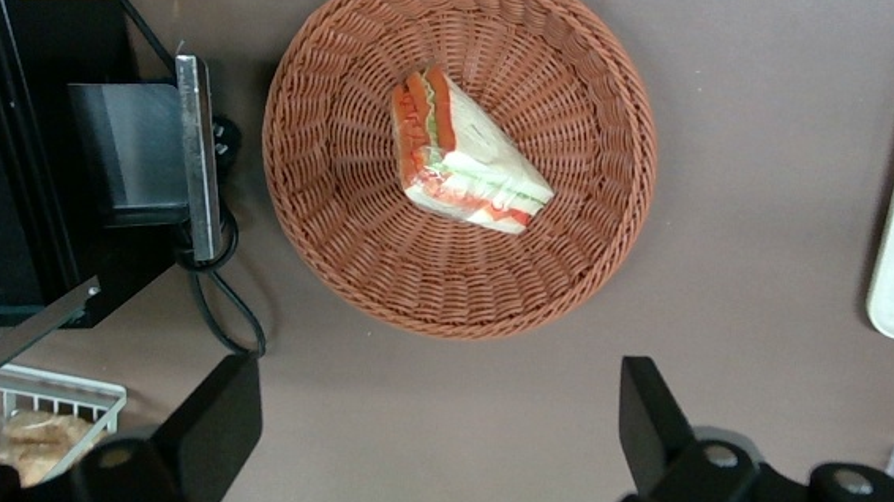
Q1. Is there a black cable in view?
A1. Yes, a black cable hangs by the black object on the left.

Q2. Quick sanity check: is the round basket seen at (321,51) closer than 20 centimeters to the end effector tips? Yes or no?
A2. No.

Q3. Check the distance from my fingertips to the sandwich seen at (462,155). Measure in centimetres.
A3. 22.4

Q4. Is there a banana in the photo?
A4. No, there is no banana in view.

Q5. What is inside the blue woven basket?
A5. The woven basket is brown, not blue; it holds a sandwich.

